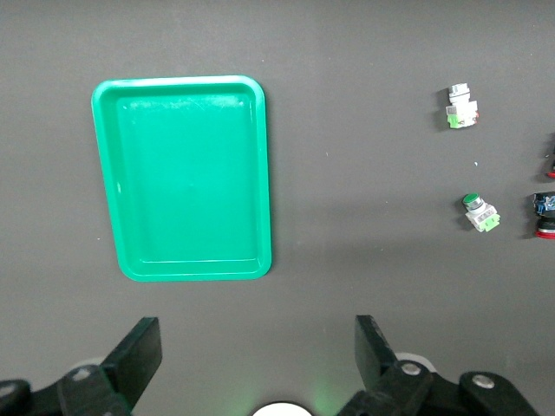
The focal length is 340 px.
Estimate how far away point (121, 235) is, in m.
0.56
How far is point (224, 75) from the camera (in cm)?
52.1
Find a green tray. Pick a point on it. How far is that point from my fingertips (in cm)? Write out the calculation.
Where the fingertips would meet: at (259, 338), depth ≈ 16.4 cm
Green tray: at (182, 140), depth ≈ 54.8 cm
Ahead = object depth - fingertip depth = 54.8 - 16.4 = 38.4 cm
Right of the fingertips ≈ -14.9 cm
Down from the fingertips ≈ -17.8 cm
Distance = √(ahead² + right² + down²) = √(38.4² + (-14.9)² + (-17.8)²) = 44.9 cm
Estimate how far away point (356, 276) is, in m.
0.61
